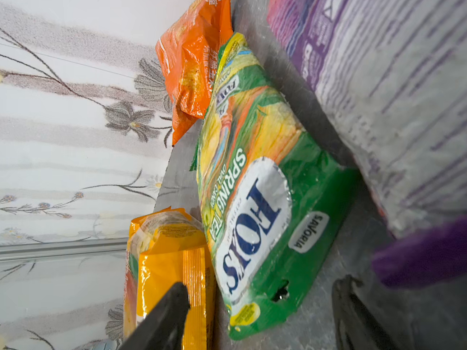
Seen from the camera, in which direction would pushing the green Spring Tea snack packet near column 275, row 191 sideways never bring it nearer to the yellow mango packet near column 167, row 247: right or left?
right

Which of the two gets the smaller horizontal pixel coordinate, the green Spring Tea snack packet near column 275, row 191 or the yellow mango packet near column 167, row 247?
the yellow mango packet

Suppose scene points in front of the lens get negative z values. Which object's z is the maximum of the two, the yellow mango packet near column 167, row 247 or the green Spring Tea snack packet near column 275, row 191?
the green Spring Tea snack packet

